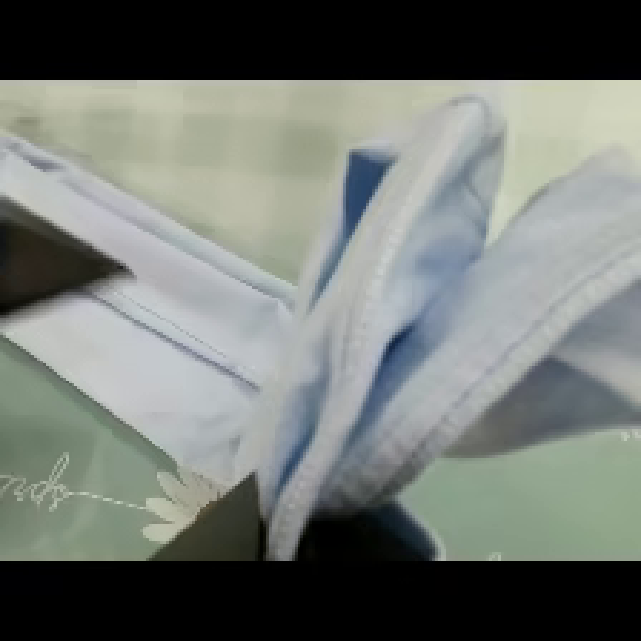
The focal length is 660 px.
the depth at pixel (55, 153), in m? 0.525 m
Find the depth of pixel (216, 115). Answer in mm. 494 mm
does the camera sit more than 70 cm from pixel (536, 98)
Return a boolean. false
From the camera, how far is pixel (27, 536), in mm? 514 mm
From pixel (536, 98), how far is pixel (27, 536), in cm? 48.7 cm
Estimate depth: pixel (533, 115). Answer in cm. 43.2 cm
